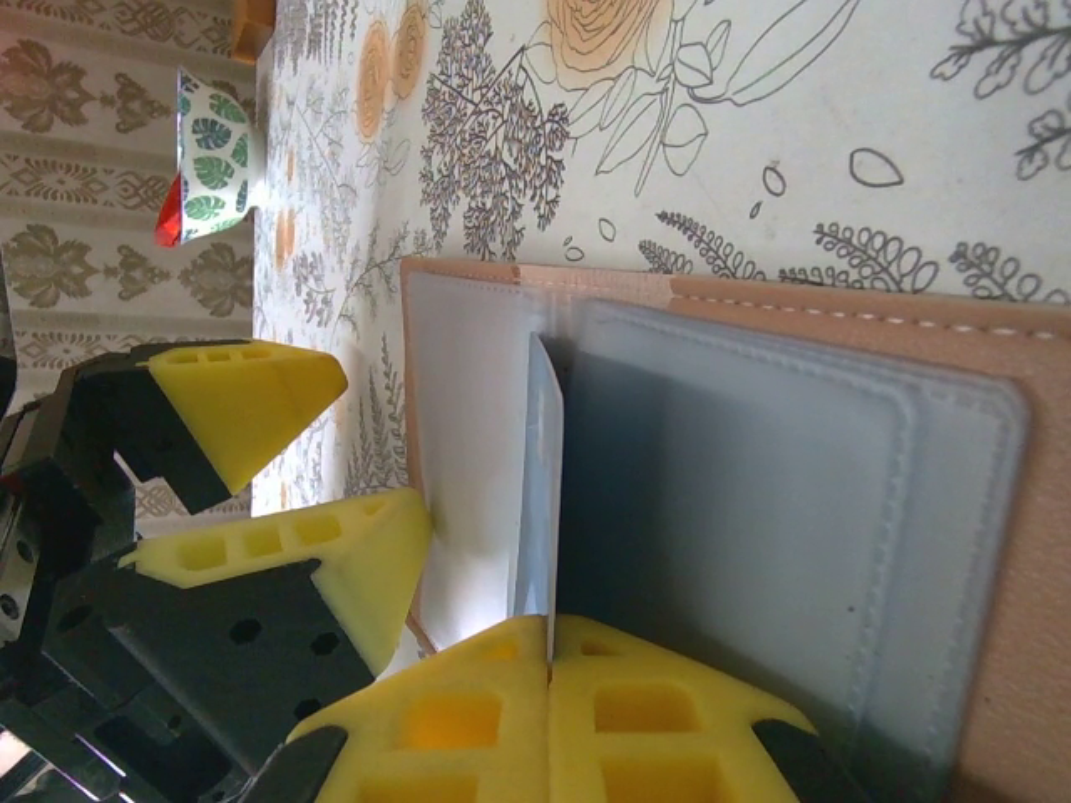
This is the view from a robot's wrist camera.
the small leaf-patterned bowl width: 6.0 centimetres
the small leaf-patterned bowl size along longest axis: 9.4 centimetres
